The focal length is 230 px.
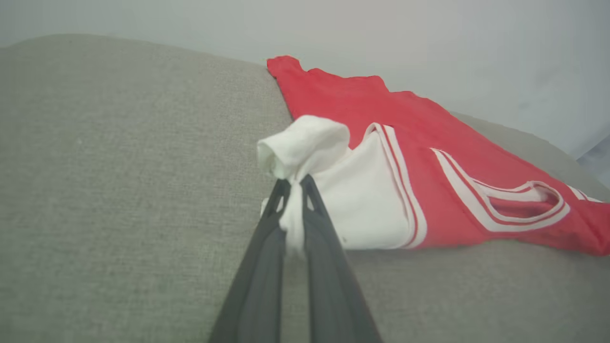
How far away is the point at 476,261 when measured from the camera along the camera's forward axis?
0.188 metres

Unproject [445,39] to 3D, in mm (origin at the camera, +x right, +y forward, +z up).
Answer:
(329, 528, 287)

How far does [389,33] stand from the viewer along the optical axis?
0.510 metres

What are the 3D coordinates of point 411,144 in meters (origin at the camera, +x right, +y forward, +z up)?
(0.117, 0.252, 0.020)

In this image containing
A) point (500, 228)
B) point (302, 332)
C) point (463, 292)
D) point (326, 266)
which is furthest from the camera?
point (500, 228)

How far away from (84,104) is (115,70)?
0.241 ft

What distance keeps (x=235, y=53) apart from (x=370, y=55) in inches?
11.99

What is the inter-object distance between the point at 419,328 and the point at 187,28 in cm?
59.1

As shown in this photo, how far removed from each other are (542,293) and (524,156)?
277mm

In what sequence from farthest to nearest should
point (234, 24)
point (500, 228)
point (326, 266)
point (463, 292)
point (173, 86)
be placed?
point (234, 24)
point (173, 86)
point (500, 228)
point (463, 292)
point (326, 266)

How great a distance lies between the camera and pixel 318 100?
30.0cm

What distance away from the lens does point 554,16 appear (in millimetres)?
507

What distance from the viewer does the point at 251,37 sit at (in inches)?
19.36

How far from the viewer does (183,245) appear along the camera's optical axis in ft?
0.456

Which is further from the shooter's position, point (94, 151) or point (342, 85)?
point (342, 85)

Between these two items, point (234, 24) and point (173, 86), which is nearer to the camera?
point (173, 86)

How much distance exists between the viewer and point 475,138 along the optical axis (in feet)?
1.072

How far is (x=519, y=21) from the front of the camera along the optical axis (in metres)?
0.510

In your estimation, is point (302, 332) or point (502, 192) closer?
point (302, 332)

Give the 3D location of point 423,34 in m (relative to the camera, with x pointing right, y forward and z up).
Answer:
(0.272, 0.517, 0.292)

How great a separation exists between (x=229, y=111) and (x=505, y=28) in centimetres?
67.1

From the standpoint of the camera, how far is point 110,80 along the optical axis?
23.6cm
